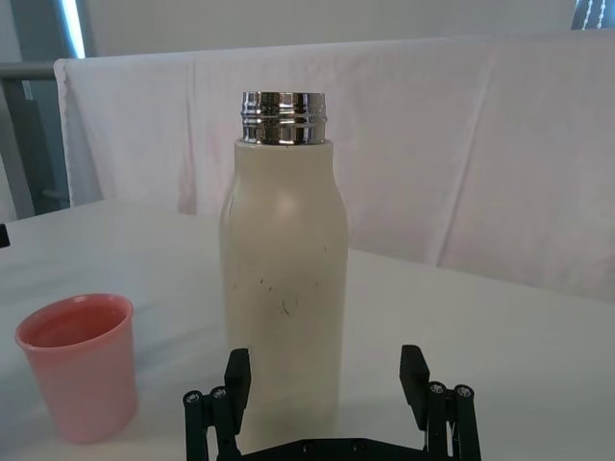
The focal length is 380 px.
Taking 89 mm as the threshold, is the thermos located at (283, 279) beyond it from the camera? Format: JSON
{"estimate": true}
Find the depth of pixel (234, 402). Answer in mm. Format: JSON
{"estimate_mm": 148}
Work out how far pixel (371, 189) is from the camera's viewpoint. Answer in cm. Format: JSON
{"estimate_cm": 62.7}
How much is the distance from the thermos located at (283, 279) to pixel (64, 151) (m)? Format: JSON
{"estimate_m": 1.035}
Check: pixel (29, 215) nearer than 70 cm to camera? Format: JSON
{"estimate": false}
